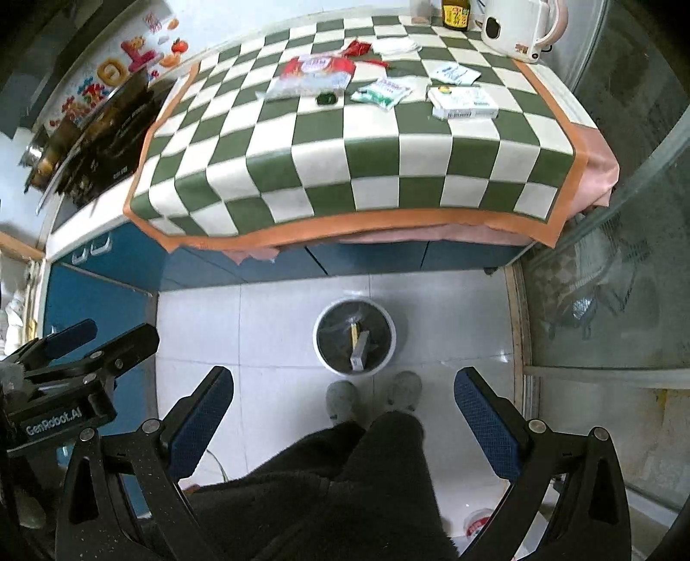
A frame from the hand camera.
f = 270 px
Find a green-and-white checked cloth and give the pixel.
column 327, row 168
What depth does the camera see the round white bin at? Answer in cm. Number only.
92.7
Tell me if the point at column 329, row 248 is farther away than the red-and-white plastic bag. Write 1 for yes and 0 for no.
1
